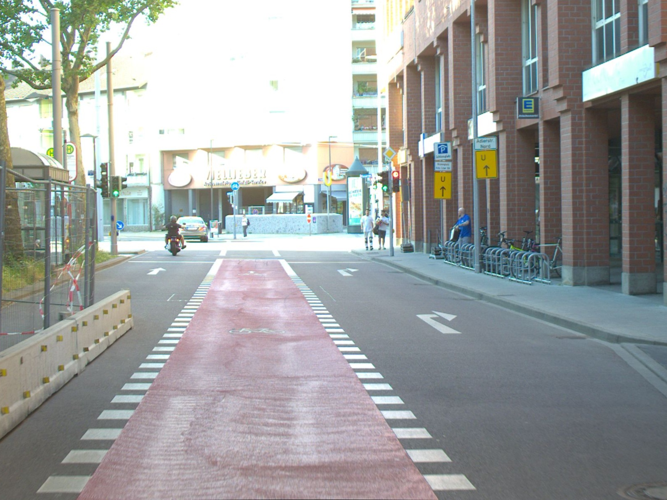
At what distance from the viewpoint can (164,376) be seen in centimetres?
1419

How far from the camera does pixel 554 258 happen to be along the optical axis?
3161 centimetres

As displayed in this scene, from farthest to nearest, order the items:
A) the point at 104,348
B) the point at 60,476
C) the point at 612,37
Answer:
the point at 612,37 → the point at 104,348 → the point at 60,476

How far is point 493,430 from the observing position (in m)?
10.8

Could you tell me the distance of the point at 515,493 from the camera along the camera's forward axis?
26.8 ft

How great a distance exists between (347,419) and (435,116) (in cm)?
4710

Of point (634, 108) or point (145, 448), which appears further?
point (634, 108)

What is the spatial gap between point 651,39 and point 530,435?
16.9 metres

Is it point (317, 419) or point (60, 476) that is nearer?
point (60, 476)

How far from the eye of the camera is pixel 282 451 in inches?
381

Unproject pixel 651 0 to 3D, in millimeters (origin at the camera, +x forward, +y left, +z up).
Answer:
(25977, -5762, 4491)

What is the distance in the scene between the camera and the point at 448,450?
32.1 ft

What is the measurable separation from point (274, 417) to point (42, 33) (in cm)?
4036

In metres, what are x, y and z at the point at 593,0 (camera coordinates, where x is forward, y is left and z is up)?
(29.47, -5.36, 5.11)

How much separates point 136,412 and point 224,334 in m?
7.86

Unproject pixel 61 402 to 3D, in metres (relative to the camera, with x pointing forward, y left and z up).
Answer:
(11.98, 2.29, -1.28)

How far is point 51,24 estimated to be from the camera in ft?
161

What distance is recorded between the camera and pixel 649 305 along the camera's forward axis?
2308cm

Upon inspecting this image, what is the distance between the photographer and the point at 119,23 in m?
57.1

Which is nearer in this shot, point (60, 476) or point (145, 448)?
point (60, 476)

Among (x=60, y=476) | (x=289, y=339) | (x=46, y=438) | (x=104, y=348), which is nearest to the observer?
(x=60, y=476)

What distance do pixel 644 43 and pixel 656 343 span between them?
9.64m

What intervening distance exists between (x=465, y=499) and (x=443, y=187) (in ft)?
152
